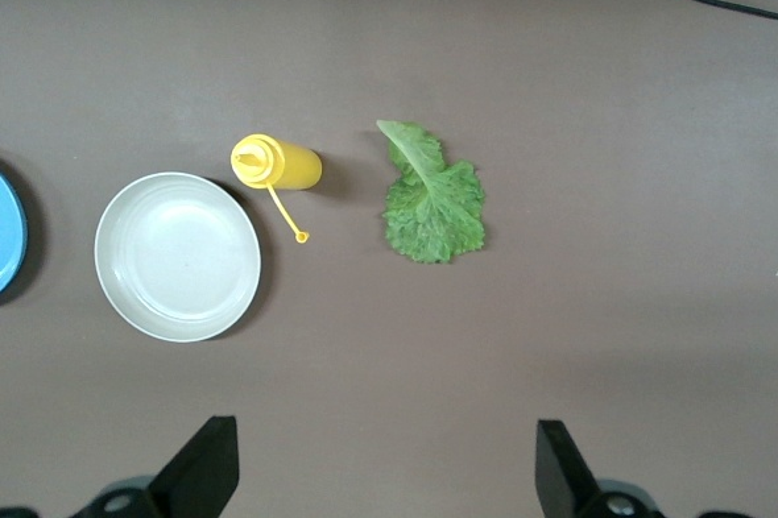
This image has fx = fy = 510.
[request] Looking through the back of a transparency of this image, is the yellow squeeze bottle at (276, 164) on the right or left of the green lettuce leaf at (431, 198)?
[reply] Right
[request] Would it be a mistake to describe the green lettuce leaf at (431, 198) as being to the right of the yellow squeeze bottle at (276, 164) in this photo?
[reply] No
